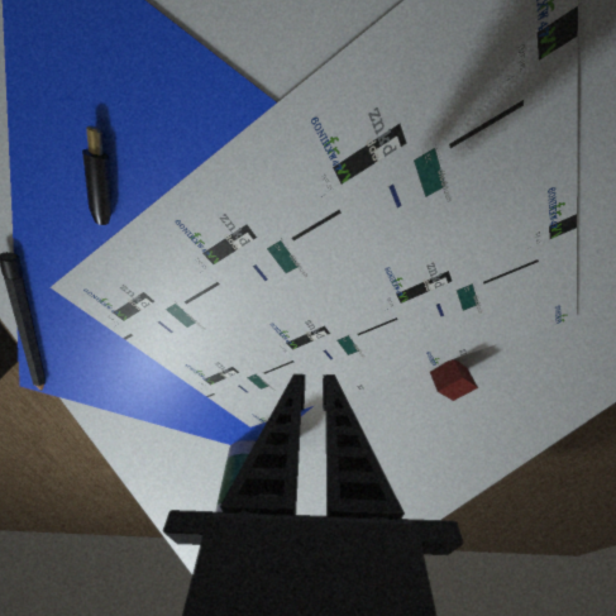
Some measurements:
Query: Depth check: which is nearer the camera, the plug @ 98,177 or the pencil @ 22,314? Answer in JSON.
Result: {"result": "plug"}
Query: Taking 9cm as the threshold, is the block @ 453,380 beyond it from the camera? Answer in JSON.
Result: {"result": true}
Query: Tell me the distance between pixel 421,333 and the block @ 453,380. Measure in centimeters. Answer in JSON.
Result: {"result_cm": 4.8}
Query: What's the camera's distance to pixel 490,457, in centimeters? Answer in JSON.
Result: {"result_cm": 34.4}
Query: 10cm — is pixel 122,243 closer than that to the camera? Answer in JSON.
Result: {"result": false}
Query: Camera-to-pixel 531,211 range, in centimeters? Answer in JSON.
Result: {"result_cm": 16.0}
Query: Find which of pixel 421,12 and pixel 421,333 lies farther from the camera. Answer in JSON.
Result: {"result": "pixel 421,333"}
